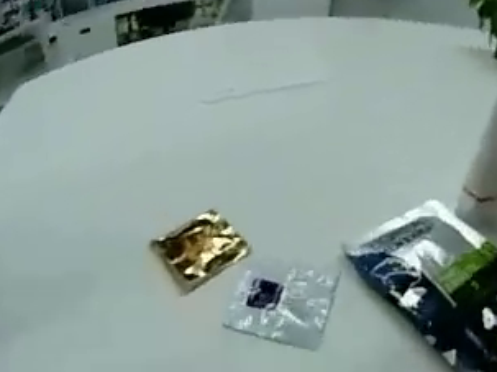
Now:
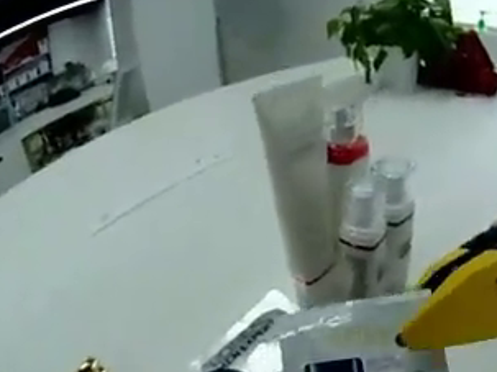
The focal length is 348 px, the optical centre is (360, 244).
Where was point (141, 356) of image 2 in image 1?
[282, 222]
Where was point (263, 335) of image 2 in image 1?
[426, 234]
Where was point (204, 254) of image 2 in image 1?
[355, 149]
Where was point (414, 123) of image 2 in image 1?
out of view
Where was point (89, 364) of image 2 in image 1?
[209, 217]
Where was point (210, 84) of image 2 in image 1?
[317, 15]
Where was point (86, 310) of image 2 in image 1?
[209, 165]
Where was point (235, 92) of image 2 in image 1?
[362, 25]
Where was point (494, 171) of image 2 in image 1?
out of view
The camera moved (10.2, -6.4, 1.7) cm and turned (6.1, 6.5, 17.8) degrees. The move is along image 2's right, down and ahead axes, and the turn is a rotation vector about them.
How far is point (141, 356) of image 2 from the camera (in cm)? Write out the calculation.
Same point in image 1: (282, 222)
Lens distortion: too large to triangulate
Depth by eye ≈ 25.4 cm
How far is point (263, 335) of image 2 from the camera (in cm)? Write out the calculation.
Same point in image 1: (426, 234)
Lens distortion: too large to triangulate
Depth by eye ≈ 27.5 cm
